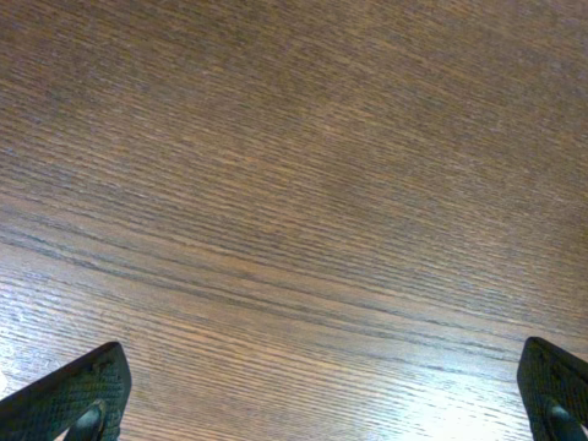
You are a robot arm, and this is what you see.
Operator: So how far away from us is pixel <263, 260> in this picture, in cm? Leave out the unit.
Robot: 16.5
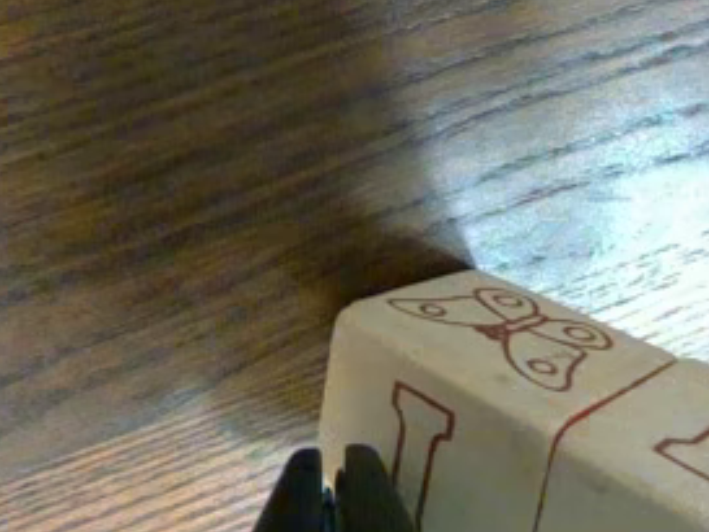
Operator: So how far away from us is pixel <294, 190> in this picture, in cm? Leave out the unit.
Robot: 10.4
